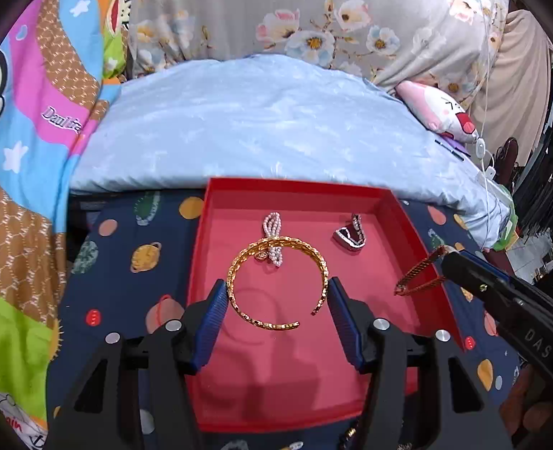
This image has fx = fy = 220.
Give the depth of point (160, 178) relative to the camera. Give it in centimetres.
Close to 25.6 centimetres.

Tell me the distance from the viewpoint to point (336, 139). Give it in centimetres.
The depth is 39.0 centimetres.

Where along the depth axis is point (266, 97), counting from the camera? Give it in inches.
It's roughly 19.5 inches from the lens.

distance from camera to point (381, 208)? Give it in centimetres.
The camera is 29.2 centimetres from point (381, 208).

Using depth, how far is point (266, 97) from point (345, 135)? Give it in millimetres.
234 millimetres

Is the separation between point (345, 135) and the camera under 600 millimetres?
Yes

